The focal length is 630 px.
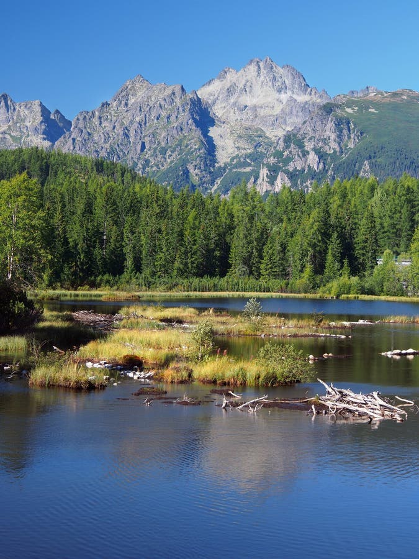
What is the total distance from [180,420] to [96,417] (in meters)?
3.91

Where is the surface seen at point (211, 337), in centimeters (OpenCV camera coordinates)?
(18, 413, 4494)

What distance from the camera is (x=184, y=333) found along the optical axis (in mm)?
54656

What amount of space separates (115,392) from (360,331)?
4297 centimetres

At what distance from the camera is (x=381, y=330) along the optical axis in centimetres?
7456

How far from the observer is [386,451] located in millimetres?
24734

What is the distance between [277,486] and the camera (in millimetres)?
20891

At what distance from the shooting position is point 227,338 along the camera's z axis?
61.7 m

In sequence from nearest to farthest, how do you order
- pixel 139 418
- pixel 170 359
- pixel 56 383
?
pixel 139 418 < pixel 56 383 < pixel 170 359

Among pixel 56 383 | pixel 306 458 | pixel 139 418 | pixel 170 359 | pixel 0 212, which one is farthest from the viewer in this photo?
pixel 0 212

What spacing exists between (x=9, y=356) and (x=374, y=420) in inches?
1055

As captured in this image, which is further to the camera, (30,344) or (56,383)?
(30,344)

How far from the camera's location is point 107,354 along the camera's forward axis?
44.3 meters

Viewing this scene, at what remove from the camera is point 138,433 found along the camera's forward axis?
86.9ft

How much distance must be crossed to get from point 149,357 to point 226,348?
1050cm

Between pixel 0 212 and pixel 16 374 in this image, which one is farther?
pixel 0 212

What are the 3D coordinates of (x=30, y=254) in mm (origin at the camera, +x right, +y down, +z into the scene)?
(-21159, -2892, 74562)

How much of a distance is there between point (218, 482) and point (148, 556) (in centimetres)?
543

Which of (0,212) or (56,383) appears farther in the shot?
(0,212)

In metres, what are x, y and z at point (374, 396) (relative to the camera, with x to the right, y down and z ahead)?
(8.05, 5.70, 30.81)

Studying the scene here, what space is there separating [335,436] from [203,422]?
5951 mm

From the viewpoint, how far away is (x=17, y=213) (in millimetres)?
74562

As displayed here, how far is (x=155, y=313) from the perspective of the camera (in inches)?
2980
